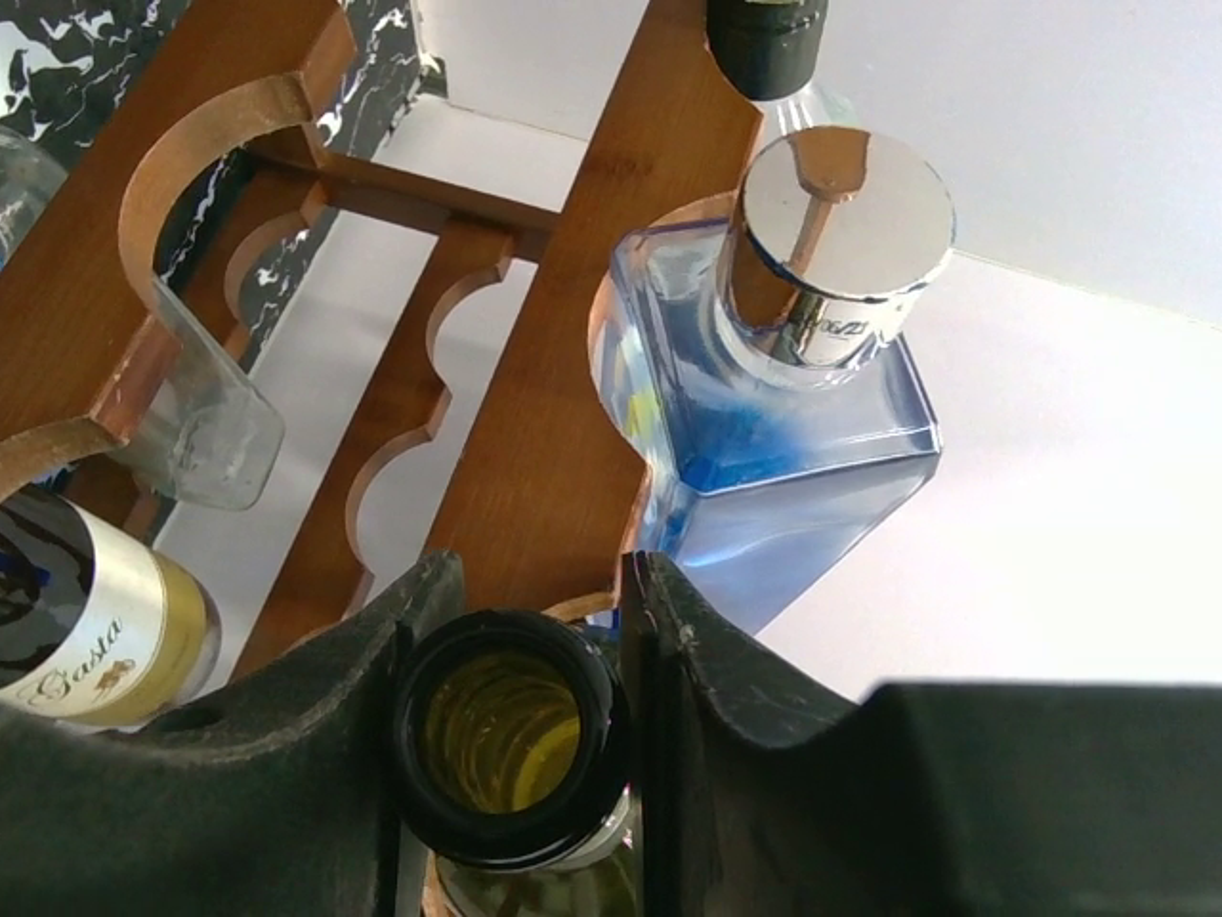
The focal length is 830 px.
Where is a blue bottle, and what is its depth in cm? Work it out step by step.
Location: (760, 390)
Endpoints: (652, 471), (950, 205)
Span in the image = sqrt((950 - 652)**2 + (471 - 205)**2) = 399 px
Actual span ~ 6.7 cm
Depth = focal length * actual span / span in the image = 830 * 6.7 / 399 = 13.9 cm
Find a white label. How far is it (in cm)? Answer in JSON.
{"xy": [98, 663], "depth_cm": 29.5}
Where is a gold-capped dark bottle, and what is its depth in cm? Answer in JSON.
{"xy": [514, 736], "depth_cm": 11.6}
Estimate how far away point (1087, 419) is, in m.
0.588
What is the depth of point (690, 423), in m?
0.152
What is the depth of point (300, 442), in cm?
52.8
